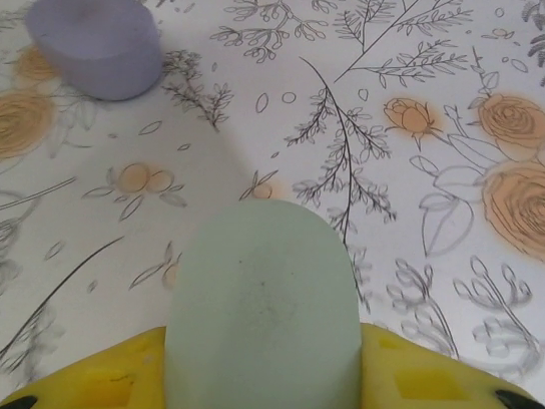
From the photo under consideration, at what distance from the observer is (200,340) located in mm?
75

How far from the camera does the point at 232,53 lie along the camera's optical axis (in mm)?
176

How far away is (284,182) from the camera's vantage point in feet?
0.449

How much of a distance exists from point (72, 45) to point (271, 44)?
0.277 ft

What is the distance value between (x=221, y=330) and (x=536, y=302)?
9.4cm

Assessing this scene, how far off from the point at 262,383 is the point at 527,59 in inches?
7.04

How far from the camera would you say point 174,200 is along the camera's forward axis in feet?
0.437

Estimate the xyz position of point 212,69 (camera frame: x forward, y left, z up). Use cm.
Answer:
(17.1, 2.6, 5.9)

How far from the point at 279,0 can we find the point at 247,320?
0.178 meters

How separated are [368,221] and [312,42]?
0.315ft

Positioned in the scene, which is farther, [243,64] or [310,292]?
[243,64]

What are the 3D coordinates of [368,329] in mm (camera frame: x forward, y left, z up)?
(87, -21, -28)

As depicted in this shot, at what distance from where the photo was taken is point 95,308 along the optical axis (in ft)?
0.370

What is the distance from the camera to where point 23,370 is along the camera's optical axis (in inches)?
4.06

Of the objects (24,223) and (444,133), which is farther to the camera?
(444,133)

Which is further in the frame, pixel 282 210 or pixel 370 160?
pixel 370 160

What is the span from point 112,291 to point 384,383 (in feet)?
0.273

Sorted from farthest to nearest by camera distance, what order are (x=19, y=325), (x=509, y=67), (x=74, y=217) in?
(x=509, y=67)
(x=74, y=217)
(x=19, y=325)

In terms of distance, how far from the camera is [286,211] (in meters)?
0.093

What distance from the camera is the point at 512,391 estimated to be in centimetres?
6.4

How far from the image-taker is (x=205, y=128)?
5.95 inches

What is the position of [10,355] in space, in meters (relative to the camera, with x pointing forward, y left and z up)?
(0.105, 0.073, -0.042)

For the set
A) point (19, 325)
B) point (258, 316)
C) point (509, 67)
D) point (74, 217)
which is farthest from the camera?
point (509, 67)
